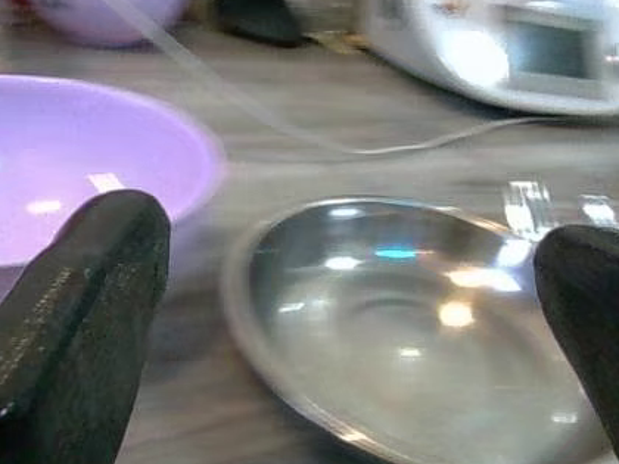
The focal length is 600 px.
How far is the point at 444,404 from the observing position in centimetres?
22.4

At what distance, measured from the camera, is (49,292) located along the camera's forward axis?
6.8cm

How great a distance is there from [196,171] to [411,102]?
36.1 centimetres

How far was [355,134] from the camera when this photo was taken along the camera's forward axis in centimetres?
44.7

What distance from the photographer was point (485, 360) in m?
0.246

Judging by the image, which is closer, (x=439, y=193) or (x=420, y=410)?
(x=420, y=410)

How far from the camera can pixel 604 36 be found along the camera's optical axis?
0.586m

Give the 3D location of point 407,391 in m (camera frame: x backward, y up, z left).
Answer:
(-0.226, -0.059, -0.036)

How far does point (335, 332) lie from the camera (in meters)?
0.240

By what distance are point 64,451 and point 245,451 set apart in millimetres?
137

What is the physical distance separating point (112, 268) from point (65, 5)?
1.584 feet

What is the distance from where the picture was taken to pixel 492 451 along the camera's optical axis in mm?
206

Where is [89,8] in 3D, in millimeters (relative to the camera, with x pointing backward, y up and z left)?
(-487, 185, 182)

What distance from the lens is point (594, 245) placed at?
0.089m

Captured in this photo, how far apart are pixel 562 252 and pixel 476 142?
1.333 feet

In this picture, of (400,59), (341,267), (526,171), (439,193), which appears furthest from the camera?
(400,59)

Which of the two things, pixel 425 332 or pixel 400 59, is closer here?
pixel 425 332

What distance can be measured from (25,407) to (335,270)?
0.675 ft

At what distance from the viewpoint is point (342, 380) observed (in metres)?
0.222

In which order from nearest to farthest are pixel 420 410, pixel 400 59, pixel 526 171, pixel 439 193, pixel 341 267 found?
1. pixel 420 410
2. pixel 341 267
3. pixel 439 193
4. pixel 526 171
5. pixel 400 59

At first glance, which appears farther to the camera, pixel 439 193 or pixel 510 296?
pixel 439 193

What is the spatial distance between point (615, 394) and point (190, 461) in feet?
0.458

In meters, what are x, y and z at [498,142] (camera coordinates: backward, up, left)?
(-0.494, 0.075, -0.158)
